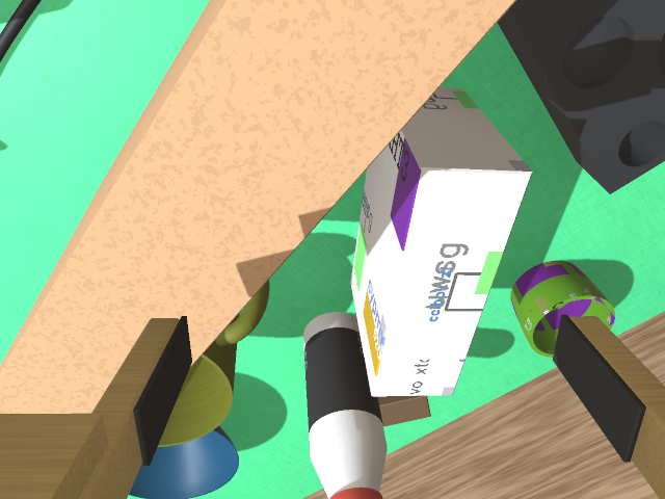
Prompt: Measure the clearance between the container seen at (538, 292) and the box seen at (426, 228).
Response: 0.07 meters

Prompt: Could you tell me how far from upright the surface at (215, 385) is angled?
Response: 0 deg

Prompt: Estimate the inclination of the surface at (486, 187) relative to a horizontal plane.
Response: 0 deg

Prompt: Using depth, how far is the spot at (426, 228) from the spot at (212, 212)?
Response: 0.11 meters

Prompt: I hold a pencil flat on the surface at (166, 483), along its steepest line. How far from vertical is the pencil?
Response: 34 deg

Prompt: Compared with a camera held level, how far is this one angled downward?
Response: 53 deg

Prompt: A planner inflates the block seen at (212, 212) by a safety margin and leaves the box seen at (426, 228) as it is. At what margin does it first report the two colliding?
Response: 0.05 meters

